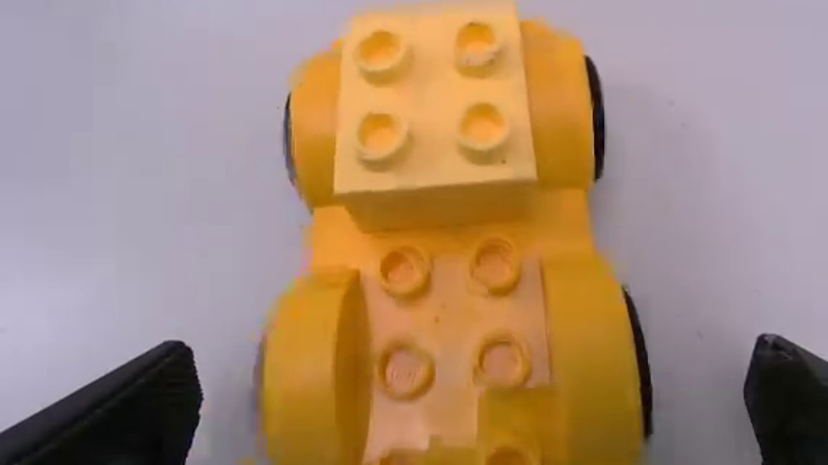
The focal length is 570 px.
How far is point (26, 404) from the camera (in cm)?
11.5
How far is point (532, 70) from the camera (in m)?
0.103
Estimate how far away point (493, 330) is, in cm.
9.0
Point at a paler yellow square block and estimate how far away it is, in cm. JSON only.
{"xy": [436, 105], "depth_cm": 9.4}
